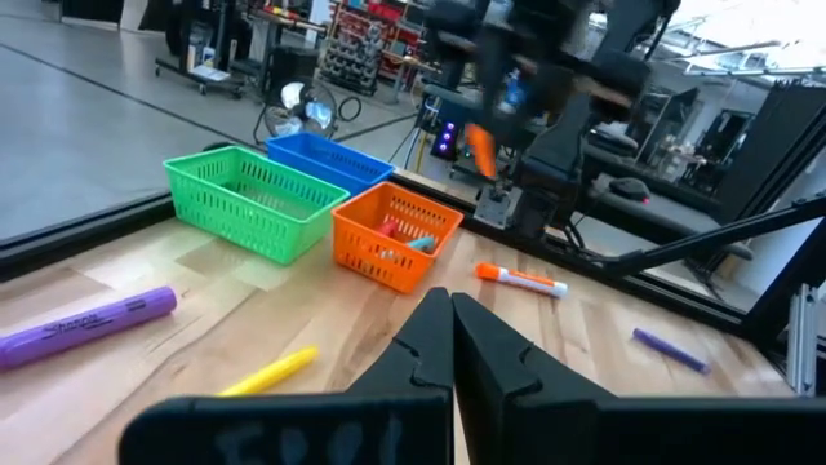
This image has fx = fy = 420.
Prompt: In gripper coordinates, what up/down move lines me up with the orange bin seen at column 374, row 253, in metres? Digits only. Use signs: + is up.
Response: -0.100

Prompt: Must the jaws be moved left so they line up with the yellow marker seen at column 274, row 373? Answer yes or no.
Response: yes

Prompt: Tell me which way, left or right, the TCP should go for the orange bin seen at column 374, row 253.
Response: left

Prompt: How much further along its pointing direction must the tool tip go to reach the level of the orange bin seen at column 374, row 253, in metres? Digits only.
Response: 0.281

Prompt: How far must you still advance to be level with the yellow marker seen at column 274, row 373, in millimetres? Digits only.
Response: 129

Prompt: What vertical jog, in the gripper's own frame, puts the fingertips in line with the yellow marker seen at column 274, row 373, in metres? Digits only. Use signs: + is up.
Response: -0.123

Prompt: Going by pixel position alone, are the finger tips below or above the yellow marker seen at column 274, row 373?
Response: above

